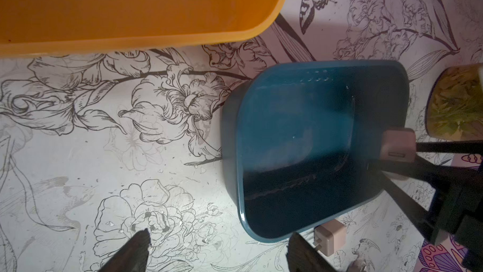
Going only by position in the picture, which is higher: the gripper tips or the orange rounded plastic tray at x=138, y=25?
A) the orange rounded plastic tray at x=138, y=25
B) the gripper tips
A)
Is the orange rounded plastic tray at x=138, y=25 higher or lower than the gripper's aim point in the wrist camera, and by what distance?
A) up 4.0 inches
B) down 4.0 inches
A)
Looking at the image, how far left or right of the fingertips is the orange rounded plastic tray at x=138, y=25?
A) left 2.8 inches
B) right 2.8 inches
A)
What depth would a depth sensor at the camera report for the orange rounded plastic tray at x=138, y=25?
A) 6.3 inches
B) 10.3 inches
A)
